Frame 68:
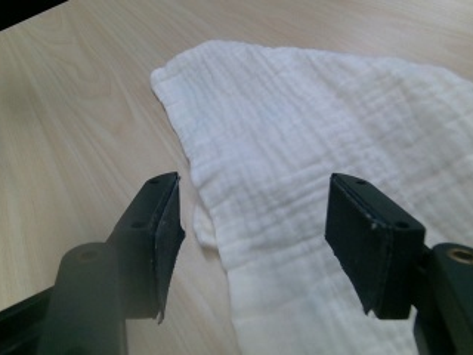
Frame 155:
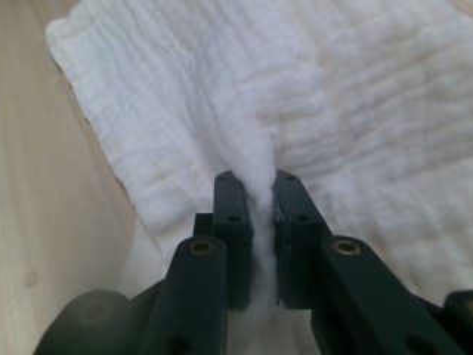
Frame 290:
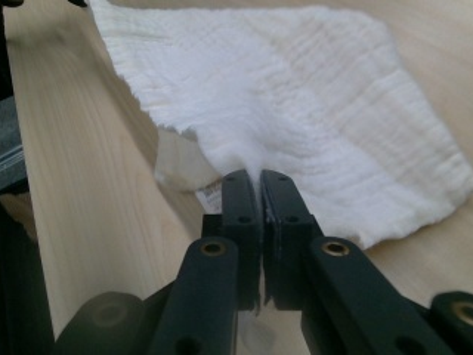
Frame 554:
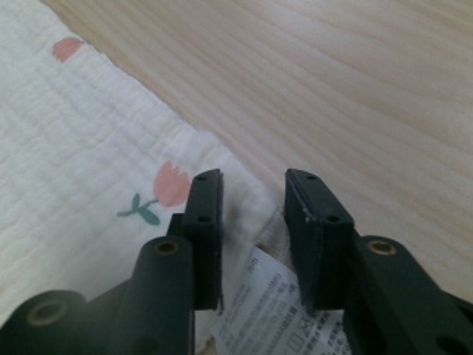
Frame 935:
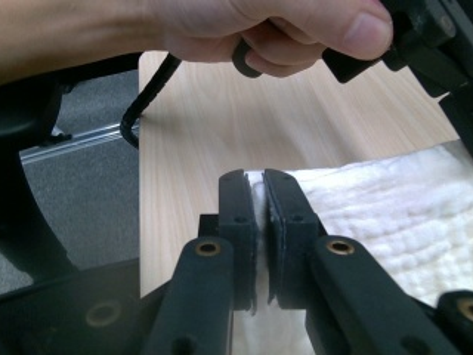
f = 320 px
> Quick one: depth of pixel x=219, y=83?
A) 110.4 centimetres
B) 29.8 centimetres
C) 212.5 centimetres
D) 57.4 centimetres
B) 29.8 centimetres
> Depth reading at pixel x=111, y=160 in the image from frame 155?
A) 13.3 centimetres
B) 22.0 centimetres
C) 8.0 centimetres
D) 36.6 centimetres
A) 13.3 centimetres
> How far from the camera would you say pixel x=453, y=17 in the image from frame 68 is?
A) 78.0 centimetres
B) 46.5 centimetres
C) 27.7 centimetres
C) 27.7 centimetres
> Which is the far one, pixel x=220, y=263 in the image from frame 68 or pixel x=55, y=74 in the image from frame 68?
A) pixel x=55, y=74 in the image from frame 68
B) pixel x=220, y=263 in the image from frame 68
A) pixel x=55, y=74 in the image from frame 68
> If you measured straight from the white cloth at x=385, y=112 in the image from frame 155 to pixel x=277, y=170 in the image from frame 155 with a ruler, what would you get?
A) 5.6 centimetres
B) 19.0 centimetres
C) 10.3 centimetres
A) 5.6 centimetres
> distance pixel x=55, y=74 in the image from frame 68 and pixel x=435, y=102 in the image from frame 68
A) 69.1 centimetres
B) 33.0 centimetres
B) 33.0 centimetres
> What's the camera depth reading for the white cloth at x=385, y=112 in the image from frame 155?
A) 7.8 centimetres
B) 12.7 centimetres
B) 12.7 centimetres
